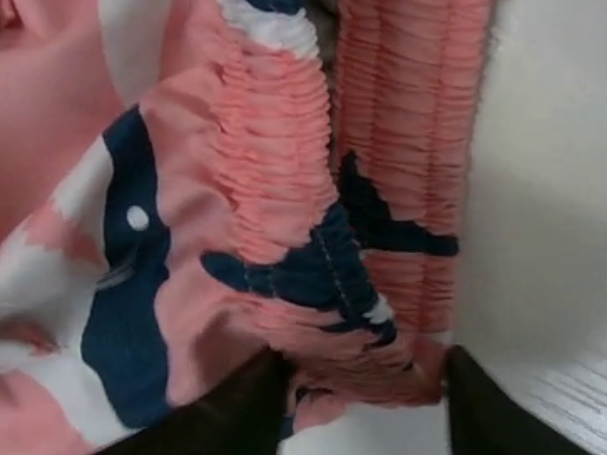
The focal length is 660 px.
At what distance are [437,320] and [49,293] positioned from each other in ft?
0.264

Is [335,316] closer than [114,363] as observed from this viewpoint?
Yes

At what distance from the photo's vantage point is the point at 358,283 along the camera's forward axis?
4.85 inches

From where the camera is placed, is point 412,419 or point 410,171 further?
point 412,419

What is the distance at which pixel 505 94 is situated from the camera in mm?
126

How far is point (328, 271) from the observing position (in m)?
0.123

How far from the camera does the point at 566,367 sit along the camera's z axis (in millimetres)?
139

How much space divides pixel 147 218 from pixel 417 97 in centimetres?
5.9

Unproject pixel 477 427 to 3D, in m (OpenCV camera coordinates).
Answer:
(0.025, 0.029, 0.091)

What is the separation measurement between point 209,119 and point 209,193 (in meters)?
0.014

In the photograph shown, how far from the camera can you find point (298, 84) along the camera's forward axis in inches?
4.63

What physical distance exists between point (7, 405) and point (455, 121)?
0.394 ft

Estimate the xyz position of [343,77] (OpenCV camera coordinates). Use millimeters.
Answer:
(8, -28, 125)

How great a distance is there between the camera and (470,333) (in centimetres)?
14.4

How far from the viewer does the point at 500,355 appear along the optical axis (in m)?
0.143

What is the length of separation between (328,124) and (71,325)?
73 millimetres

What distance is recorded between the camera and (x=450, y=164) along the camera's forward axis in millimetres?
128

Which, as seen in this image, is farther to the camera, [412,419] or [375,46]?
[412,419]

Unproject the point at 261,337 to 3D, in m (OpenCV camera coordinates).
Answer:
(-0.008, 0.022, 0.135)

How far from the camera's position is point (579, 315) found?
13.4cm

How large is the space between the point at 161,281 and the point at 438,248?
0.191 ft
